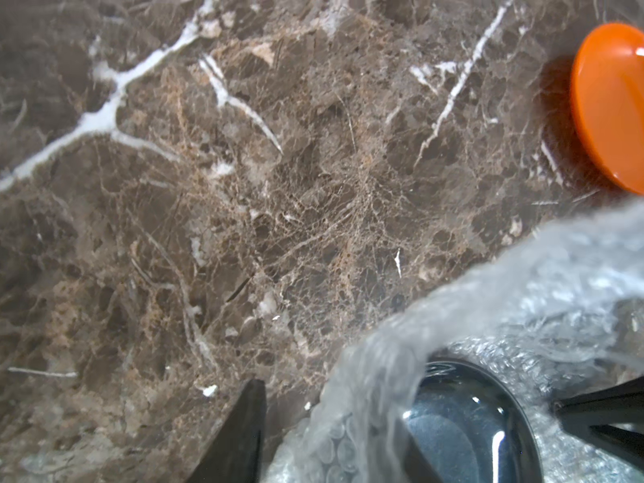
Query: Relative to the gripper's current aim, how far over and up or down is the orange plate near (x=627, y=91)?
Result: right: 29.4 centimeters and up: 9.1 centimeters
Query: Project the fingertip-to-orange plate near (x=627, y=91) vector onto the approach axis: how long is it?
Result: around 22.1 centimeters
